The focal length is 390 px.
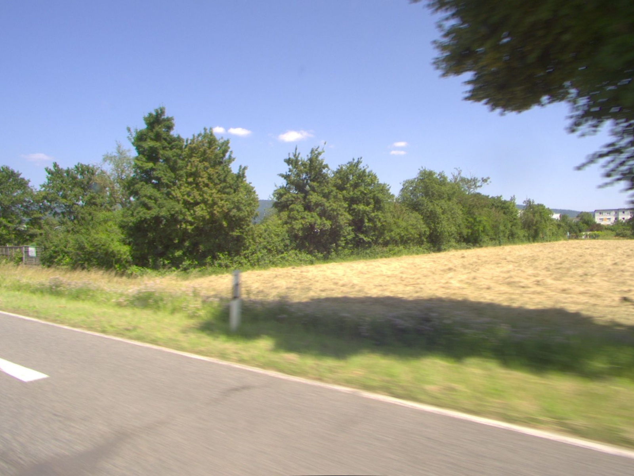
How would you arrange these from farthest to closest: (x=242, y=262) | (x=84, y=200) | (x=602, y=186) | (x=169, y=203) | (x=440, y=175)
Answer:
(x=440, y=175), (x=84, y=200), (x=242, y=262), (x=169, y=203), (x=602, y=186)

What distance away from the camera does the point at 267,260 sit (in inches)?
1332

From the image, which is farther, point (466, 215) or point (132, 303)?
point (466, 215)

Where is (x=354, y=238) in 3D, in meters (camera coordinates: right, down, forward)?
(4.10, 0.02, 42.23)

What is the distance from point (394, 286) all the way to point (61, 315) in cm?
1490

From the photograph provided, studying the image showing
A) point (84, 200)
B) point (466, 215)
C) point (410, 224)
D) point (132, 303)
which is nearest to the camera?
point (132, 303)

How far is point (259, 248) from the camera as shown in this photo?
33751 millimetres

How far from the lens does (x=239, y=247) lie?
32.7 metres

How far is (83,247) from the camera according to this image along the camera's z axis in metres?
26.6

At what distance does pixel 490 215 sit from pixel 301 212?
145 ft

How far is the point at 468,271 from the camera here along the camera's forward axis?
1084 inches

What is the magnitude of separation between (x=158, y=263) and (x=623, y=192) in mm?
25354

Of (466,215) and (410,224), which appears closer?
(410,224)

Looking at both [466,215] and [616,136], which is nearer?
[616,136]

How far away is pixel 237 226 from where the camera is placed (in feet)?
103

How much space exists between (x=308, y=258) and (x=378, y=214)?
9.69m

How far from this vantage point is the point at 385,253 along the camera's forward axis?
1814 inches

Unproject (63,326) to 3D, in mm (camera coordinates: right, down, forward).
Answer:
(-4683, 1587, 7449)

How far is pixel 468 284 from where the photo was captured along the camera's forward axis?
21151mm

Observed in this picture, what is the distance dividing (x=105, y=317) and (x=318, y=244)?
31.8 m

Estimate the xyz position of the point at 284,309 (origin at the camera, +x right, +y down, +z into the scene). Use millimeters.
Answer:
(-667, 1428, 8087)

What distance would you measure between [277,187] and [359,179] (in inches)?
370

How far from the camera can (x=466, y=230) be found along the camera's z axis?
60687 millimetres
